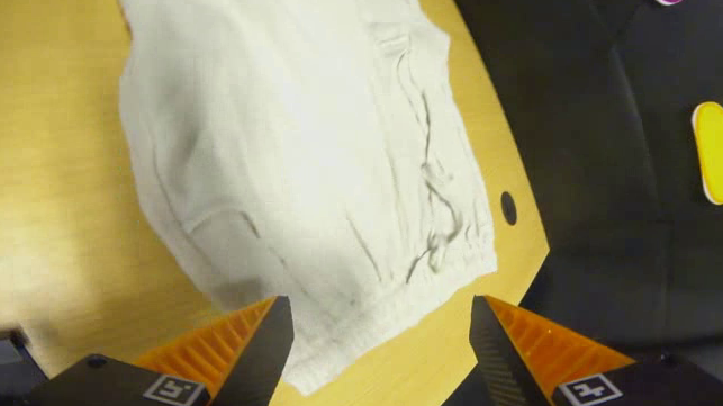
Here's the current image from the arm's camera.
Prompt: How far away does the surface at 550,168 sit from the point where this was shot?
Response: 21.5 in

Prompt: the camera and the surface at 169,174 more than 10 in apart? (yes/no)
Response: No

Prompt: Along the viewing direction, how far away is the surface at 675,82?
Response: 12.9 in

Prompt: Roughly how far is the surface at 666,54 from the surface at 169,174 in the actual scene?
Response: 22.6 in

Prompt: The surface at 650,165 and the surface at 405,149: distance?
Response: 15.7 in

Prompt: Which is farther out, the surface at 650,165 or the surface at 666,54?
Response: The surface at 650,165

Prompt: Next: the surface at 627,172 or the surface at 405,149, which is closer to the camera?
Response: The surface at 405,149

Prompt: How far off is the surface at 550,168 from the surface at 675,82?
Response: 10.6 in

